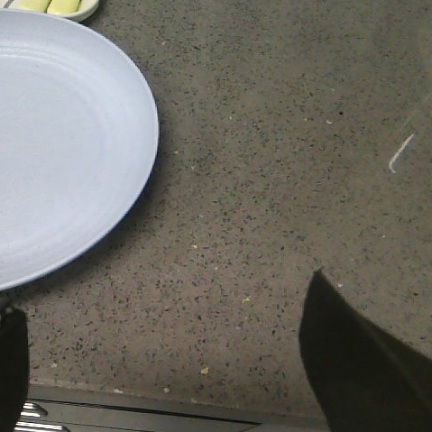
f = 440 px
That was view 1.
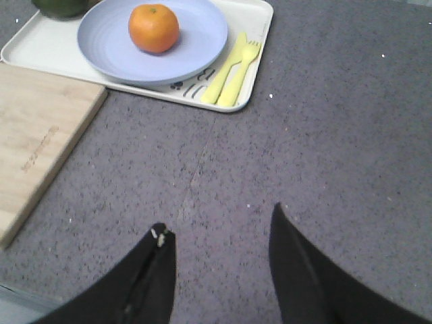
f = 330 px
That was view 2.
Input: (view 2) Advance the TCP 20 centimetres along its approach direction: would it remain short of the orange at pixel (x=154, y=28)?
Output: yes
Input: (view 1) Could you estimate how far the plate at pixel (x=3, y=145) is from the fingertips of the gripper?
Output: approximately 22.6 centimetres
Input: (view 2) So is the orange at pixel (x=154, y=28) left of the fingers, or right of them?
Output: left
